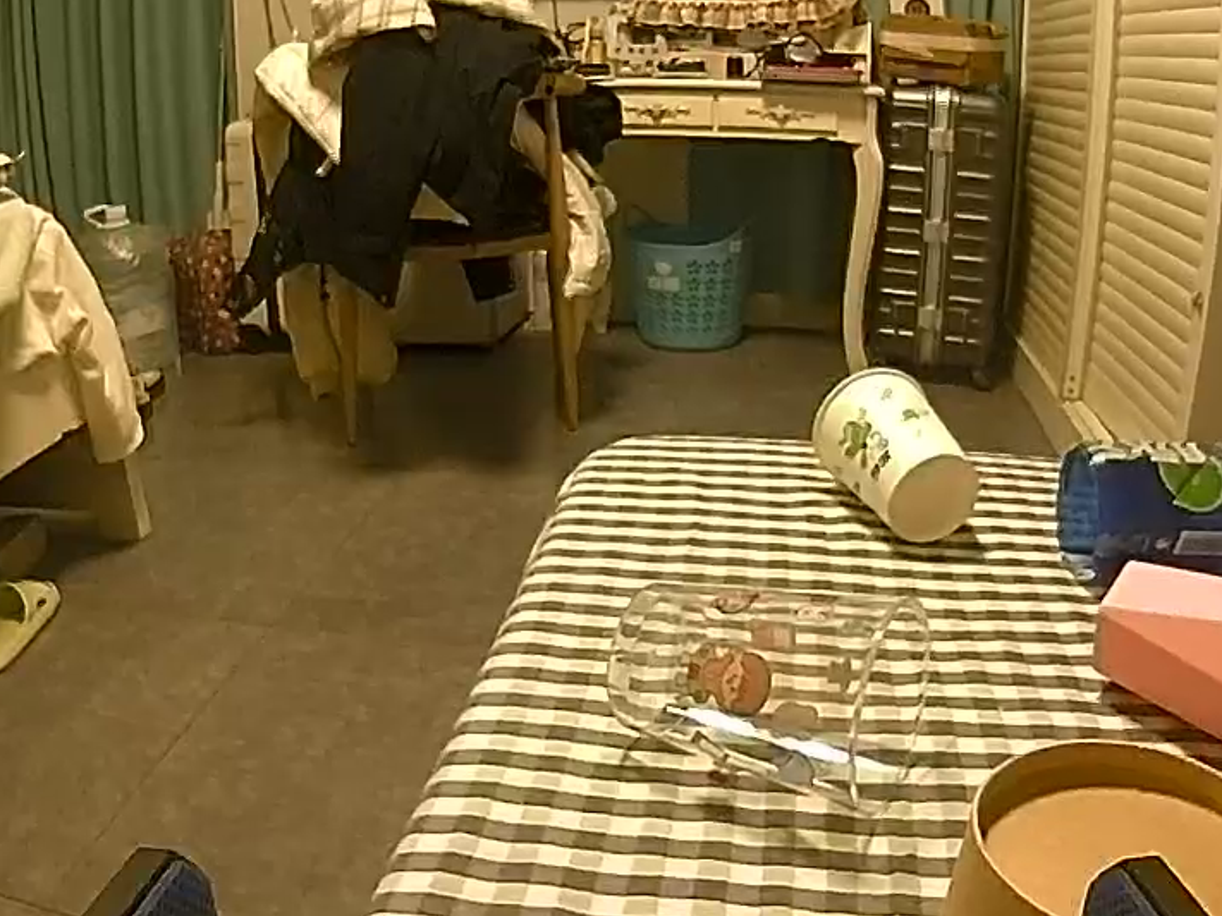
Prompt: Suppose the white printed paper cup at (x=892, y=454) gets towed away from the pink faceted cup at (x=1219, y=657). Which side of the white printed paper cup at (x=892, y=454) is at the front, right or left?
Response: Left

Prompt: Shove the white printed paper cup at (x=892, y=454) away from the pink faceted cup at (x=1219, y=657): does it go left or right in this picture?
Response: Left

